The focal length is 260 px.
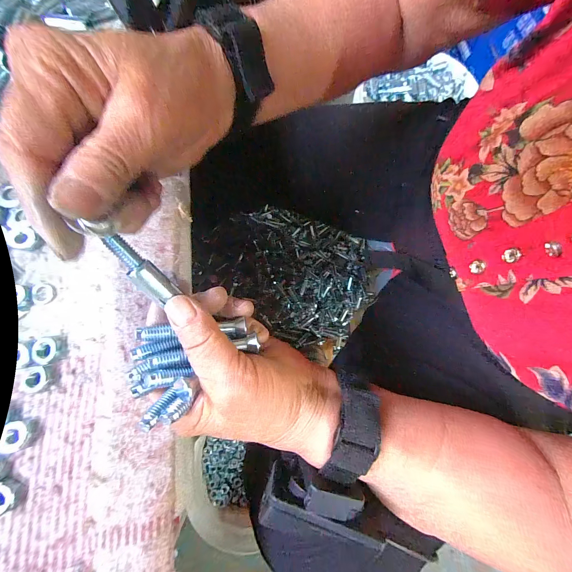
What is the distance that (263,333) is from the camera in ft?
0.559

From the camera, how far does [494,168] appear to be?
0.630ft

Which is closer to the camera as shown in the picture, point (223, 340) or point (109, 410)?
point (223, 340)

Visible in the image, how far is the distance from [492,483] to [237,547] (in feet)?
1.457

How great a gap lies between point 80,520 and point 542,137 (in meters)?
0.351

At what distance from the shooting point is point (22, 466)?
15.8cm

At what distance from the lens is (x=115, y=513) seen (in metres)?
0.148

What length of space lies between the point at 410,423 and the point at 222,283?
48.6 centimetres

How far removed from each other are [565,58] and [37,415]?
1.263ft

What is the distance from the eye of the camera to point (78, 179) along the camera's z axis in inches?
4.06

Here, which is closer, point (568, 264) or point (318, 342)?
point (568, 264)

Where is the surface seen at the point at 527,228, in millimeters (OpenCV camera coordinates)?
(175, -41, 190)

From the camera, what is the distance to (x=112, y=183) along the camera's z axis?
10.9cm

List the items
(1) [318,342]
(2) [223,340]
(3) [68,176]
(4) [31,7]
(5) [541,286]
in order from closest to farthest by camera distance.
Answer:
(3) [68,176], (2) [223,340], (5) [541,286], (4) [31,7], (1) [318,342]

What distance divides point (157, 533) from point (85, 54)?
0.236 meters

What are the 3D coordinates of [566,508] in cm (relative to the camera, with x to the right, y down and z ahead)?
(16.3, 12.9, 15.3)

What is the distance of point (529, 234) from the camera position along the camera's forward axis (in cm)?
19.0

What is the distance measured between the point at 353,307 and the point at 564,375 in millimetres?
470

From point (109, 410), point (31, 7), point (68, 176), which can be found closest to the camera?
point (68, 176)

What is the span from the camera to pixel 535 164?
17.2 centimetres

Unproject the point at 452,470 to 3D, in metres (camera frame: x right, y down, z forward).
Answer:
(0.098, 0.108, 0.154)

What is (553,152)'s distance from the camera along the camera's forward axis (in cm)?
16.1

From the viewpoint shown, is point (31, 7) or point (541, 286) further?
point (31, 7)
